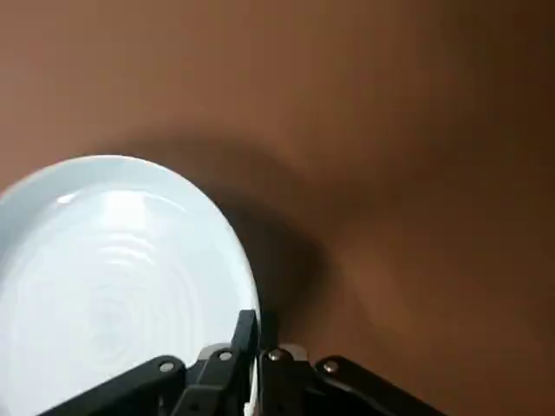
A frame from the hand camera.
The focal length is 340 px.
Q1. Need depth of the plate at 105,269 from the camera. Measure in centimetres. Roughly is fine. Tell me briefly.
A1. That's 19 cm.

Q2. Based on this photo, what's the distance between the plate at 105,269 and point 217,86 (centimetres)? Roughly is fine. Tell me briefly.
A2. roughly 13 cm

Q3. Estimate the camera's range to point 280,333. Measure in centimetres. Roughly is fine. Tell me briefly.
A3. It's 21 cm away.

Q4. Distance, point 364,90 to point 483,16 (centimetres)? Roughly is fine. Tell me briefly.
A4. It's about 10 cm.

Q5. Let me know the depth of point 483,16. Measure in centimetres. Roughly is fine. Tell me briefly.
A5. Roughly 22 cm.

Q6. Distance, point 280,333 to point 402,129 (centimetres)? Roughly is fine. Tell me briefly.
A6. Close to 15 cm.

